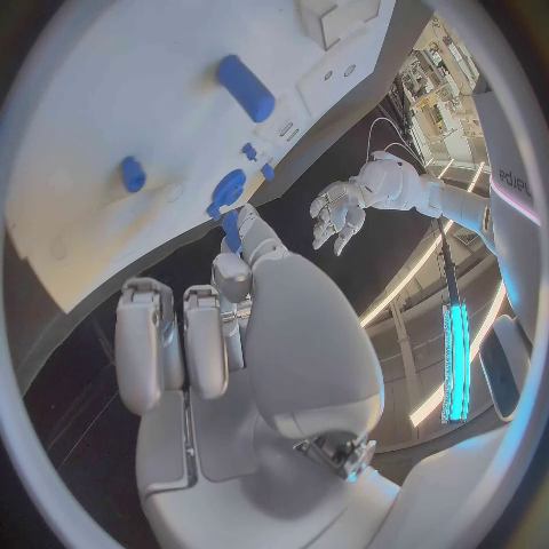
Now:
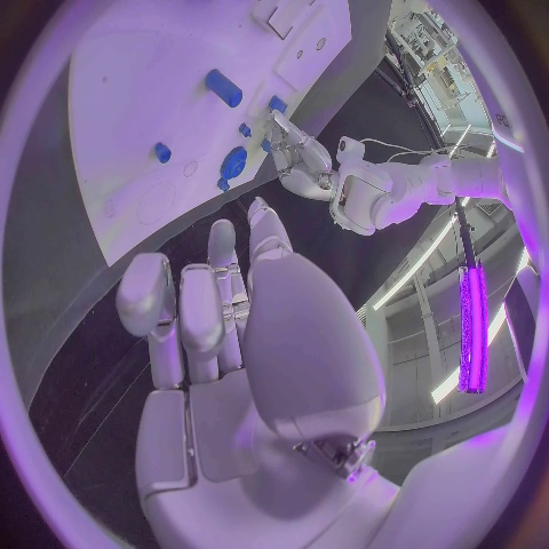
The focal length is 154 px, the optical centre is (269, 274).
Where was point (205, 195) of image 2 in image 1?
[190, 222]
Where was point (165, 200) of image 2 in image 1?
[139, 232]
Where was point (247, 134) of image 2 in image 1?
[252, 157]
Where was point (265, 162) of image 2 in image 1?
[259, 190]
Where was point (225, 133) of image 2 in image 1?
[226, 151]
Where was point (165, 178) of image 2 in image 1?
[139, 206]
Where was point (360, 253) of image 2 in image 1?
[343, 281]
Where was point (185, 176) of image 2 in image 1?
[168, 202]
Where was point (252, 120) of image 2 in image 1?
[259, 141]
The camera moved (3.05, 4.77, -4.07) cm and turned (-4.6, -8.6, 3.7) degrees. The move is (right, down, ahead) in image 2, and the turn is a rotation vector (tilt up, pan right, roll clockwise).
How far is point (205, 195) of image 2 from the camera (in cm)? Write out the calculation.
Same point in image 1: (190, 222)
Lens distortion: too large to triangulate
Depth by eye ≈ 27.5 cm
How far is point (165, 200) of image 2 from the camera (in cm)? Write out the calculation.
Same point in image 1: (139, 232)
Lens distortion: too large to triangulate
Depth by eye ≈ 18.5 cm
